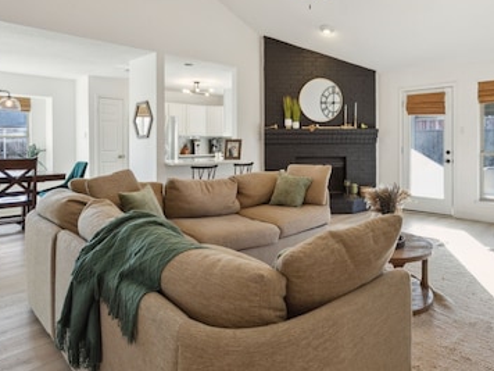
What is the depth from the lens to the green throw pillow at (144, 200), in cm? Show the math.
Edge pixels: (119, 204), (161, 204)
Physical span across the line of sight ≈ 32.3 cm
Span in pixels = 161 − 119 = 42 px
Focal length ≈ 370 px
Depth = focal length × physical span / span in pixels = 370 × 32.3 / 42 = 284.5 cm
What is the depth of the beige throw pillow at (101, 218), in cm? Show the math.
Edge pixels: (79, 234), (116, 205)
Physical span across the line of sight ≈ 23.9 cm
Span in pixels = √((116 − 79)² + (234 − 205)²) = 47 px
Depth = focal length × physical span / span in pixels = 370 × 23.9 / 47 = 188.1 cm
